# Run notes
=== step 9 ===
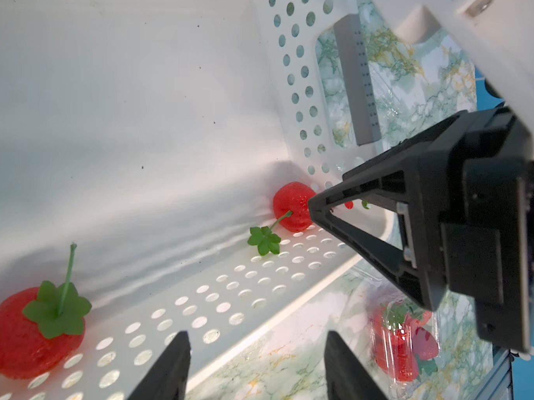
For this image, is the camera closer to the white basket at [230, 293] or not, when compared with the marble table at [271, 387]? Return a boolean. True
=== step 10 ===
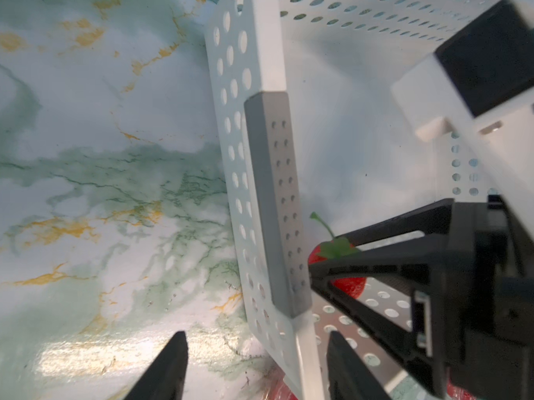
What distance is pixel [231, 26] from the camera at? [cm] 12.6 cm
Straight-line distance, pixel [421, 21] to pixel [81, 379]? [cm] 34.0 cm
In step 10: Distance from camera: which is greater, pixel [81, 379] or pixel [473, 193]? Pixel [473, 193]
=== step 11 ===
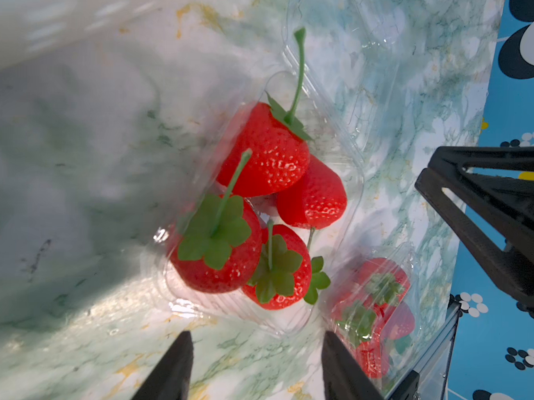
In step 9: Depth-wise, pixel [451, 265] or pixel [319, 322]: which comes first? Pixel [451, 265]
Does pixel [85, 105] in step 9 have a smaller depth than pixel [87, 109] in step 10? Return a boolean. False
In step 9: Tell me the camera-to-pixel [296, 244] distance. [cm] 21.0 cm
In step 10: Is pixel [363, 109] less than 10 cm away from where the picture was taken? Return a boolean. False
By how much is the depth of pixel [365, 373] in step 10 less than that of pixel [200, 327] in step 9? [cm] 6.5 cm
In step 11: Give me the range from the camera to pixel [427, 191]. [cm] 16.3 cm
